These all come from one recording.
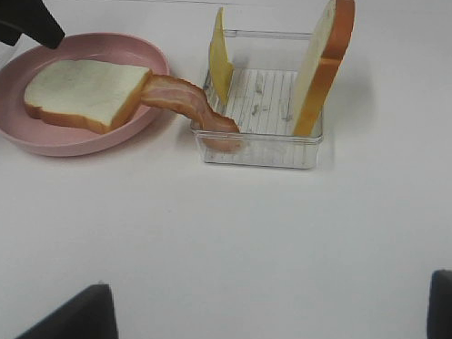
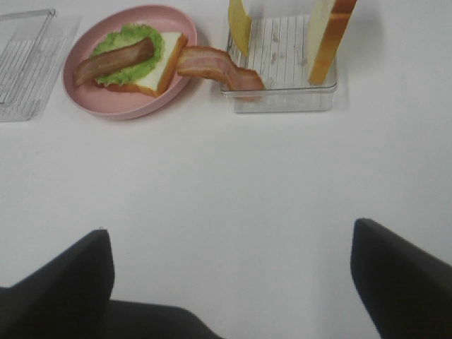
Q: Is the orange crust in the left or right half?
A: Left.
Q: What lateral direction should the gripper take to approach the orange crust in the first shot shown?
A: Right.
